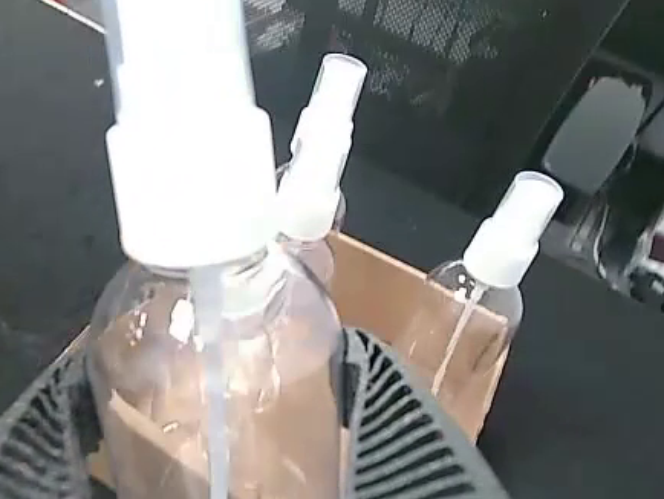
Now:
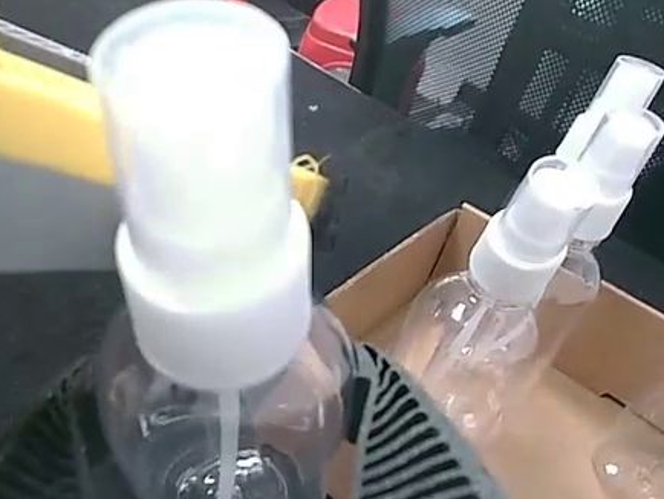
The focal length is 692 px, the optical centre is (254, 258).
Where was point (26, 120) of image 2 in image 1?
out of view
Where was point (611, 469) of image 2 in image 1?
hidden
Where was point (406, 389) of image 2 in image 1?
on the gripper
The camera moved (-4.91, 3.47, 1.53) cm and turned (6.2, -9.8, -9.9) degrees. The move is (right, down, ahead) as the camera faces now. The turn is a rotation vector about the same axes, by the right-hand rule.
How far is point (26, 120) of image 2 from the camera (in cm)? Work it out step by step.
In image 1: out of view, so can't triangulate
Depth by eye ~ 13.4 cm
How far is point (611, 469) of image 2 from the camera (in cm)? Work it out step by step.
In image 1: hidden, so can't triangulate
Depth by eye ~ 30.0 cm
